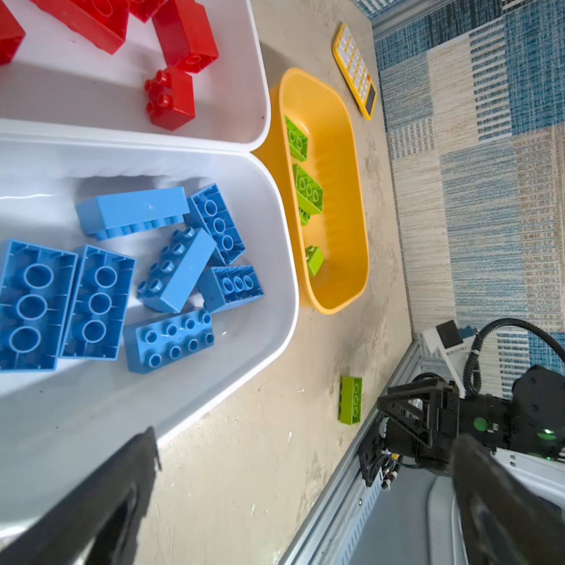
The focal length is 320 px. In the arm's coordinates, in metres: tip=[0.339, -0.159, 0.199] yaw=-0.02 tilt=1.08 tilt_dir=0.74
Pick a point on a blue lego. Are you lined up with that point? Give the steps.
Blue lego: pixel (19, 338)
Spot straight below the gripper: (68, 394)
Gap right in the image ≈ -0.033 m
Gap up in the image ≈ 0.032 m
Image right, in the arm's axes = (cos(yaw), sin(yaw)) = (cos(-0.02), sin(-0.02)) = (1.000, -0.020)
Image up, in the arm's axes = (-sin(yaw), cos(yaw)) = (0.020, 1.000)
Move = gap right * image right + gap up * image up = -0.033 * (1.000, -0.020) + 0.032 * (0.020, 1.000) = (-0.032, 0.033) m
Goal = tip + move = (0.339, -0.159) + (-0.032, 0.033) = (0.307, -0.126) m
Distance to move = sqrt((-0.032)^2 + 0.033^2) = 0.046 m
Lined up (within 0.02 m)? 0.046 >= 0.02, so no
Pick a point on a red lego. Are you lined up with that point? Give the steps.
Red lego: pixel (179, 20)
Spot straight below the gripper: (68, 394)
Gap right in the image ≈ 0.031 m
Gap up in the image ≈ 0.261 m
Image right, in the arm's axes = (cos(yaw), sin(yaw)) = (cos(-0.02), sin(-0.02)) = (1.000, -0.020)
Image up, in the arm's axes = (-sin(yaw), cos(yaw)) = (0.020, 1.000)
Move = gap right * image right + gap up * image up = 0.031 * (1.000, -0.020) + 0.261 * (0.020, 1.000) = (0.036, 0.260) m
Goal = tip + move = (0.339, -0.159) + (0.036, 0.260) = (0.375, 0.101) m
Distance to move = sqrt(0.036^2 + 0.260^2) = 0.262 m
Lined up (within 0.02 m)? 0.262 >= 0.02, so no
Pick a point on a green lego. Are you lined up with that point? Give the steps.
Green lego: pixel (352, 383)
Spot straight below the gripper: (68, 394)
Gap right in the image ≈ 0.368 m
Gap up in the image ≈ -0.034 m (measured parallel to the ground, though from here the point appears above the landing spot)
Image right, in the arm's axes = (cos(yaw), sin(yaw)) = (cos(-0.02), sin(-0.02)) = (1.000, -0.020)
Image up, in the arm's axes = (-sin(yaw), cos(yaw)) = (0.020, 1.000)
Move = gap right * image right + gap up * image up = 0.368 * (1.000, -0.020) + (-0.034) * (0.020, 1.000) = (0.367, -0.041) m
Goal = tip + move = (0.339, -0.159) + (0.367, -0.041) = (0.706, -0.200) m
Distance to move = sqrt(0.367^2 + (-0.041)^2) = 0.369 m
Lined up (within 0.02 m)? 0.369 >= 0.02, so no
